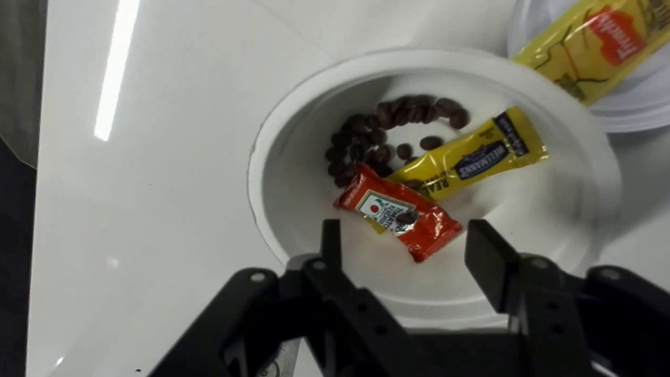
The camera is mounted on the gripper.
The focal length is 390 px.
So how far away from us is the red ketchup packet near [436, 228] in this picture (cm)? 21.3 centimetres
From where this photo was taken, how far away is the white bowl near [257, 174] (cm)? 17.5 centimetres
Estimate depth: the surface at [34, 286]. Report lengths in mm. 426 millimetres
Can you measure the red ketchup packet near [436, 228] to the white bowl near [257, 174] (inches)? 4.0 inches
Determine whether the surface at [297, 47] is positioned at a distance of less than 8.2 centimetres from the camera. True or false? False
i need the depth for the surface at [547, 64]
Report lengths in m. 0.149 metres
